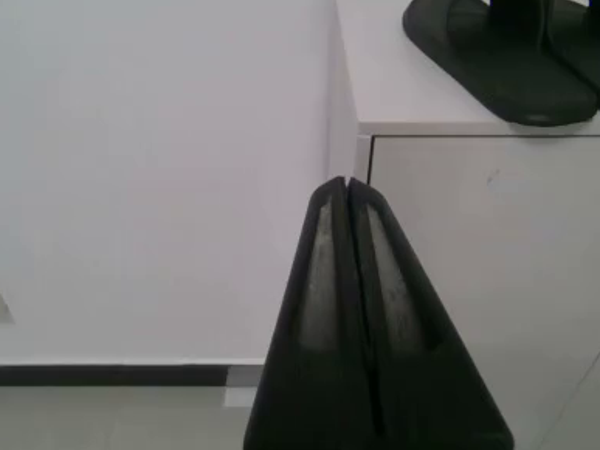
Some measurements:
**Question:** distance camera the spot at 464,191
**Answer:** 32.7 centimeters

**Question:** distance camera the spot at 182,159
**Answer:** 62.4 centimeters

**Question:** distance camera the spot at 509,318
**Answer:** 42.4 centimeters

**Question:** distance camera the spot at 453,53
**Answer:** 33.8 centimeters

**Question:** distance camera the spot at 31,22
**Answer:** 51.5 centimeters

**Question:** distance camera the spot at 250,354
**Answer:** 88.4 centimeters

